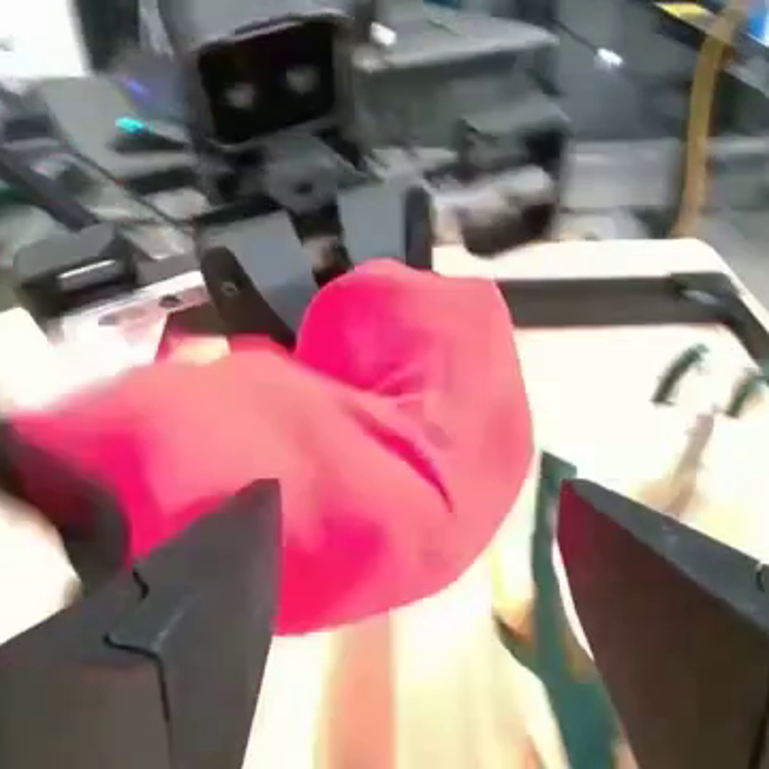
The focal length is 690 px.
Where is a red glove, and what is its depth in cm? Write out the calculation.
Position in the image: (377, 417)
Edges: (230, 354), (345, 621)
Size in the image = sqrt((345 - 230)^2 + (621 - 354)^2) = 291 px
Actual size: about 5.9 cm
Depth = focal length * actual size / size in the image = 690 * 5.9 / 291 = 14.0 cm
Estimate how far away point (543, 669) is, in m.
0.272
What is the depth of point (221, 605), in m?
0.072
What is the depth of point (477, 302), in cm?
16.5
